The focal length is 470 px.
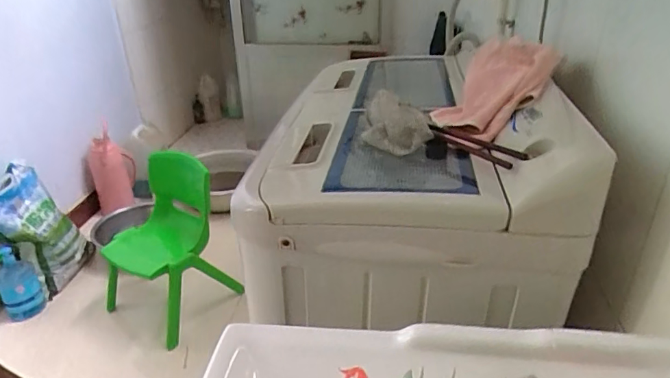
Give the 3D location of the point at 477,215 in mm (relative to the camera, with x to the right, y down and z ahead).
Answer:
(159, 29, 529)

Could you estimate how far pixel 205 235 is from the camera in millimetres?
1729

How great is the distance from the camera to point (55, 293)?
6.089ft

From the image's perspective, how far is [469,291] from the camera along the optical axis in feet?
1.910

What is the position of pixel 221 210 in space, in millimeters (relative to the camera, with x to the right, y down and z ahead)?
(-564, 106, 2361)

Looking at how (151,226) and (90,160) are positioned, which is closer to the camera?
(151,226)

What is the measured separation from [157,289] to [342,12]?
4.927ft

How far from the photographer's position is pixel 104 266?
2.029 m

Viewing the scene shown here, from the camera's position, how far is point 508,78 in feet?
2.295

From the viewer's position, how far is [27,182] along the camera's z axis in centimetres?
186.1

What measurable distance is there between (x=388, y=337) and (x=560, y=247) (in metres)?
0.217

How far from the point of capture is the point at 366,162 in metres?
0.707

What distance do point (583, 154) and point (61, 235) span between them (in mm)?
1996

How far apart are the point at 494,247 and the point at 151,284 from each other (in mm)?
1688

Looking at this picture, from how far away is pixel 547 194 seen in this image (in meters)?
0.510

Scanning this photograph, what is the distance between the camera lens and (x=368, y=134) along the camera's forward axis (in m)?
0.701

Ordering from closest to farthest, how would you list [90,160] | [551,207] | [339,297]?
[551,207] → [339,297] → [90,160]

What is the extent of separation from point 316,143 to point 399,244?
339 millimetres

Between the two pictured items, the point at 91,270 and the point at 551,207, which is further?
the point at 91,270

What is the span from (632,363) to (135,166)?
8.042ft

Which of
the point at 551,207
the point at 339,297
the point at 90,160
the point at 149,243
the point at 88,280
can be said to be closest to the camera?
the point at 551,207

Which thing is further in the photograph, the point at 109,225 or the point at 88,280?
the point at 109,225

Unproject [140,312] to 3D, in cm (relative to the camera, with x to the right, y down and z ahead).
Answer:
(-76.0, 48.1, 185.2)
